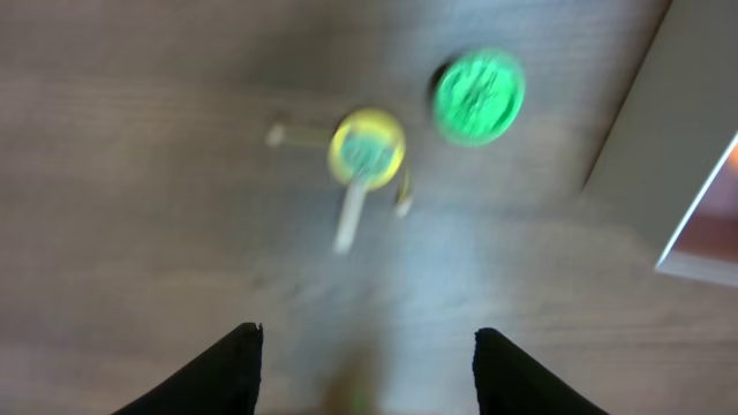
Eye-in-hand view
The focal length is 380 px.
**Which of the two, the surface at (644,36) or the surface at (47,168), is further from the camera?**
That would be the surface at (47,168).

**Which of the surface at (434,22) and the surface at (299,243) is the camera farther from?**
My answer is the surface at (299,243).

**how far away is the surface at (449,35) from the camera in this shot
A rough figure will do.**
Around 23 cm.

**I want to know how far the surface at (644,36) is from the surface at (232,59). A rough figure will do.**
Approximately 26 cm.

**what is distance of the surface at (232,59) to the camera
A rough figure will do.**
It's 25 cm away.

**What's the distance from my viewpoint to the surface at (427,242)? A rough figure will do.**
The depth is 30 cm.

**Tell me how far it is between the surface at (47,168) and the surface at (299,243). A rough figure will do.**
That's roughly 21 cm.

